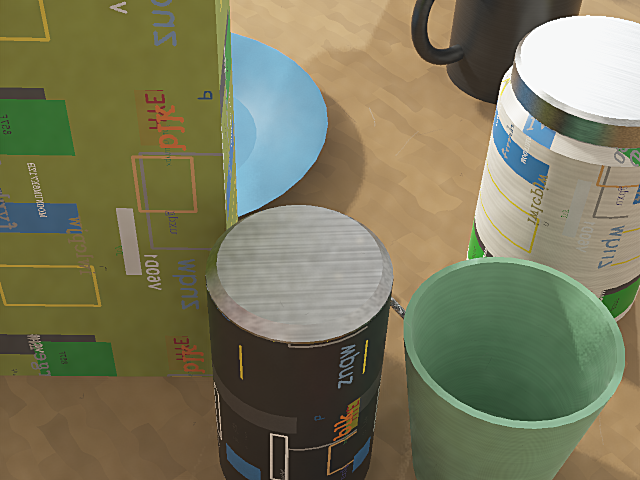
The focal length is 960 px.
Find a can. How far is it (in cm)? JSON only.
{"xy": [297, 343], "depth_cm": 31.6}
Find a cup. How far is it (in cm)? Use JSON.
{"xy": [505, 369], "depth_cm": 42.0}
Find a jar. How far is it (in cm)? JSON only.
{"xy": [568, 158], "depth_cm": 39.7}
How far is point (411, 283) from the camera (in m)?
0.50
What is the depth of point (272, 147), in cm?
55.7
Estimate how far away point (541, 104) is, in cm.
39.6
